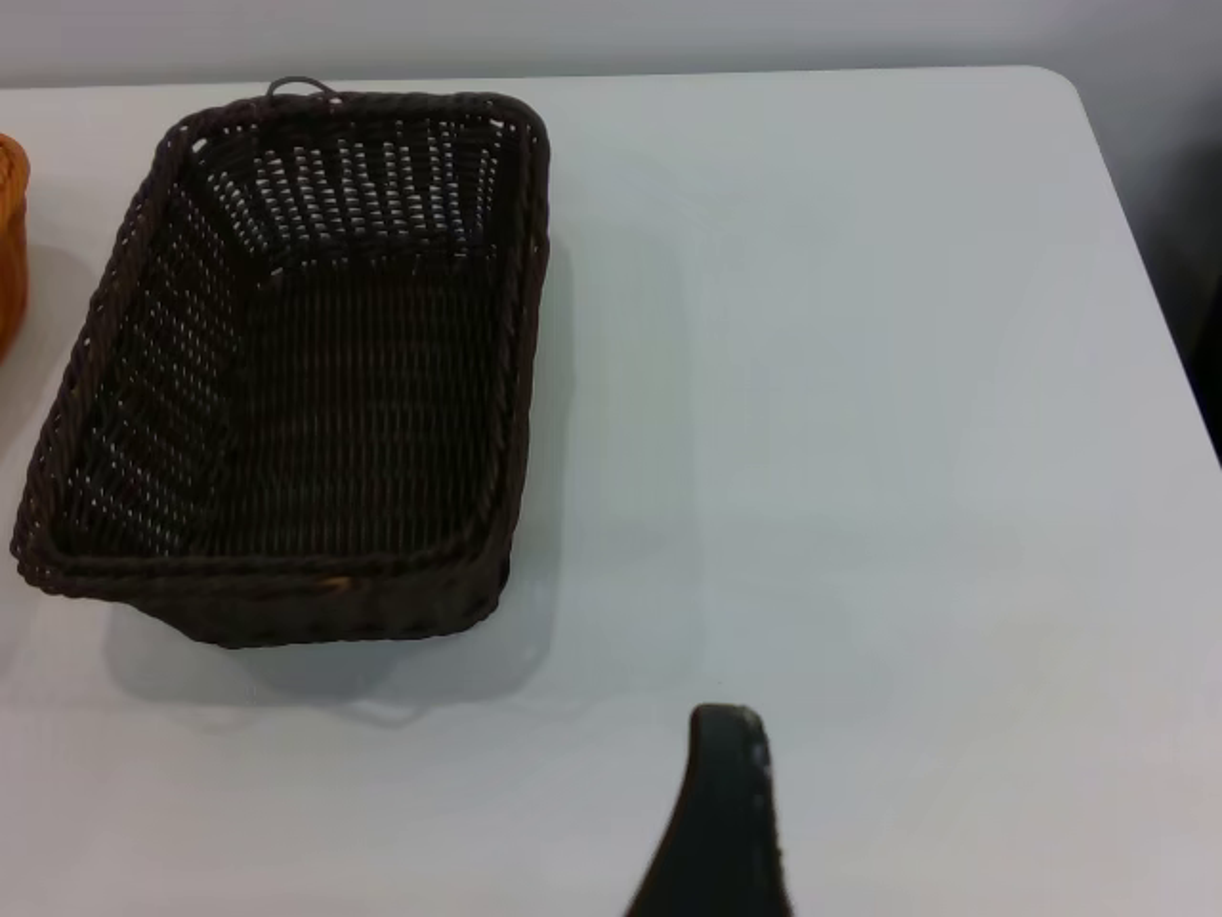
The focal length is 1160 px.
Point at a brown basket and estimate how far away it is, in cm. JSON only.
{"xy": [281, 449], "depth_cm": 57.7}
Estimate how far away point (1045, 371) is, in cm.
60.2
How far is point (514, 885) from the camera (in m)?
0.464
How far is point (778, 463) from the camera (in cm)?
57.3
